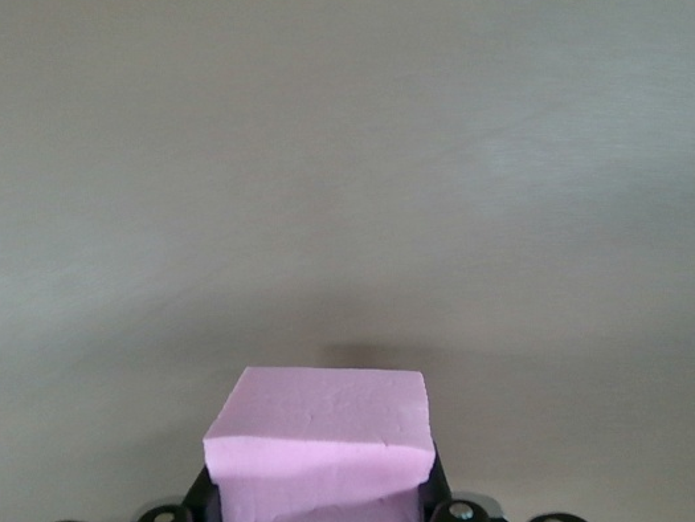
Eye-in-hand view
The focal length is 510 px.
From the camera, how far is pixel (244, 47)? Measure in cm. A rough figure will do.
22 cm.

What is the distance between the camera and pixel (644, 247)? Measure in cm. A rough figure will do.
21 cm.

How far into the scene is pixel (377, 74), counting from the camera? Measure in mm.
214 mm.

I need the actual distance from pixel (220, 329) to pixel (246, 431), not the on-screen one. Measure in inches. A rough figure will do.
4 in.

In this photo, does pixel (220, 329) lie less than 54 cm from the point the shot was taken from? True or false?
True.

